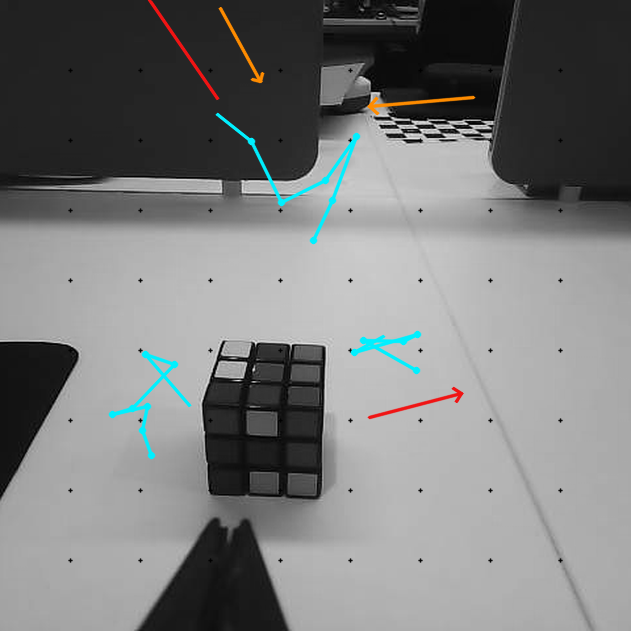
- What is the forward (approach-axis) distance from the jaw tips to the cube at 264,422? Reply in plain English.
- Along the gripper's pointing direction, the cube at 264,422 lies ahead of the fingertips by 15.0 cm.
